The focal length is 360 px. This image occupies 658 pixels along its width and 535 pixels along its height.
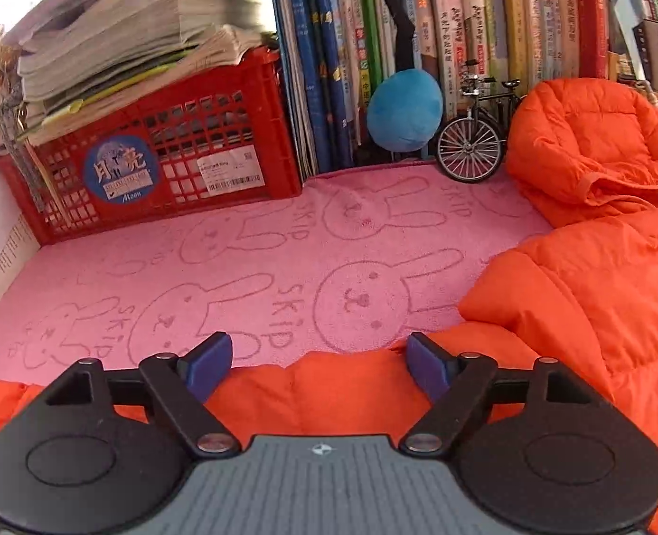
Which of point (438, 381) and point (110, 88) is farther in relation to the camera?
point (110, 88)

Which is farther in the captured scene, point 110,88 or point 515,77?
point 515,77

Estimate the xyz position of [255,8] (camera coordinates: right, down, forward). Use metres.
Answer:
(-0.073, -0.257, 0.280)

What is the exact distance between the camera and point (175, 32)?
0.186 meters

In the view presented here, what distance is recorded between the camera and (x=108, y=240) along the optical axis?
1.062 ft

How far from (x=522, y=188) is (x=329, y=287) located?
0.186 m

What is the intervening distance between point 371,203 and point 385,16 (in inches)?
6.69

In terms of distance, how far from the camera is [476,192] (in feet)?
0.928

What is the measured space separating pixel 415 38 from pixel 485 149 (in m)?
0.122

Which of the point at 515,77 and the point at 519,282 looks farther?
the point at 515,77

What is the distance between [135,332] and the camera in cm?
21.6

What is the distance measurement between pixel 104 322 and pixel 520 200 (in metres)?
0.347

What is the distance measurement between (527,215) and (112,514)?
29.5 cm

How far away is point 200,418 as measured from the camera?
6.9 centimetres

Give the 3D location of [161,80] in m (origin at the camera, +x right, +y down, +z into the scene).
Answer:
(-0.110, -0.121, 0.190)

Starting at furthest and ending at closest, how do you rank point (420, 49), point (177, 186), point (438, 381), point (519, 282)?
point (177, 186) > point (420, 49) > point (519, 282) > point (438, 381)

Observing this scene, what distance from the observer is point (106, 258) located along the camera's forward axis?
29.6 cm

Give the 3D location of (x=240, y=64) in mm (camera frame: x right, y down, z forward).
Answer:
(-70, -161, 244)

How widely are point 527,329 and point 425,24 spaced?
11.44 inches

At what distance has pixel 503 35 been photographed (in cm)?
28.7

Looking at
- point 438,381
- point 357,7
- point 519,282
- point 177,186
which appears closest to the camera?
point 438,381

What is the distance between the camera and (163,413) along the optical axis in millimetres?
70

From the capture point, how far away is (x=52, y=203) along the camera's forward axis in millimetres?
318
